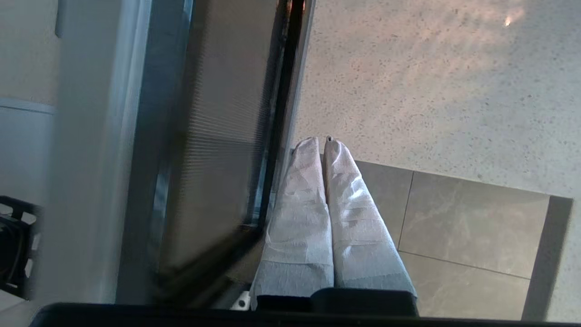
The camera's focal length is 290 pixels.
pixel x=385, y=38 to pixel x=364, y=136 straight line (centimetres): 11.4
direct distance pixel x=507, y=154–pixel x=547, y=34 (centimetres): 13.0
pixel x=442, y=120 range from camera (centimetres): 32.9
